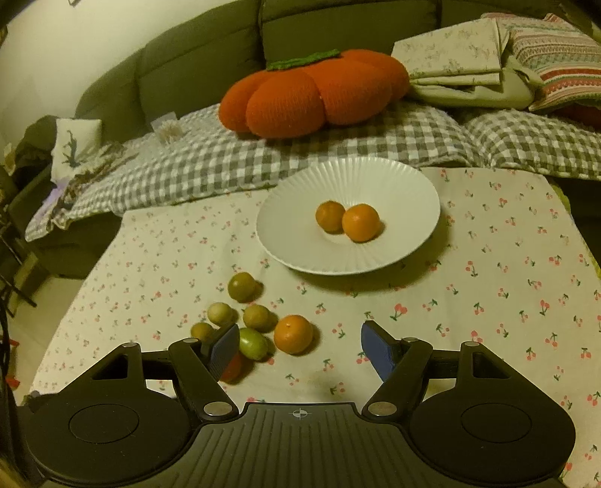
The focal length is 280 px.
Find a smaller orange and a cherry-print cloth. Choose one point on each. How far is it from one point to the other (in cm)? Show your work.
Smaller orange: at (328, 214), depth ≈ 31.7 cm
Cherry-print cloth: at (503, 275), depth ≈ 23.2 cm
Offset in the image plane ≈ 18.8 cm
Depth offset = 31.7 − 23.2 = 8.5 cm
Distance = √(offset in the image plane² + depth offset²) = √(18.8² + 8.5²) = 20.6 cm
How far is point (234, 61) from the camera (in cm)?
76.1
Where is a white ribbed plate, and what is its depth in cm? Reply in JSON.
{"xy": [405, 200], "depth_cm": 31.1}
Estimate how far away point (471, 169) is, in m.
0.32
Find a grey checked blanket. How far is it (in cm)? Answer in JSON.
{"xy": [211, 161], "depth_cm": 47.0}
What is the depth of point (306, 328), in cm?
23.8
